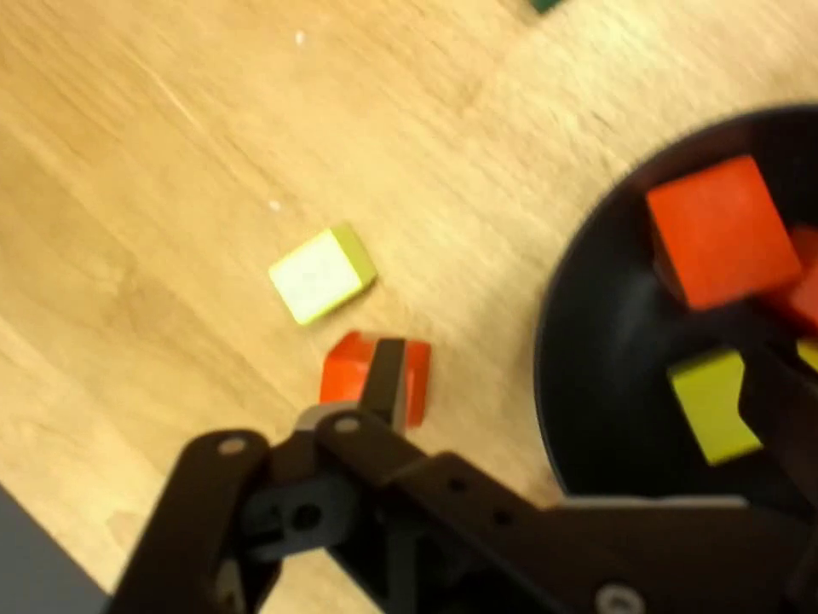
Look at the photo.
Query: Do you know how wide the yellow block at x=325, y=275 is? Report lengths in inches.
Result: About 1.2 in.
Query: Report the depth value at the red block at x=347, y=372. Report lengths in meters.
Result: Close to 0.261 m.
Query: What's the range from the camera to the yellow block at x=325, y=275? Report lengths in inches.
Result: That's 10.4 in.
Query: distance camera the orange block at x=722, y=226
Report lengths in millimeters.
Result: I'd say 225 mm.
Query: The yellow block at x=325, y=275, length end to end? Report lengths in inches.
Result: Maybe 1.7 in.
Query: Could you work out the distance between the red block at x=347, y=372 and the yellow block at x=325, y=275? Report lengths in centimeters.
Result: approx 4.2 cm
